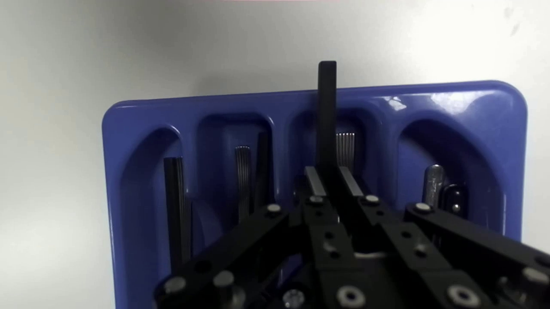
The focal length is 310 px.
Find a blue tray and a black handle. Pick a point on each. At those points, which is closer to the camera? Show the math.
Blue tray: at (146, 110), depth ≈ 22.9 cm
Black handle: at (327, 111), depth ≈ 17.2 cm
Compare the depths: 17.2 < 22.9
Answer: black handle
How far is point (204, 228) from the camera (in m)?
0.263
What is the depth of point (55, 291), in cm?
32.5
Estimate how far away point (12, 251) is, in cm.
33.3
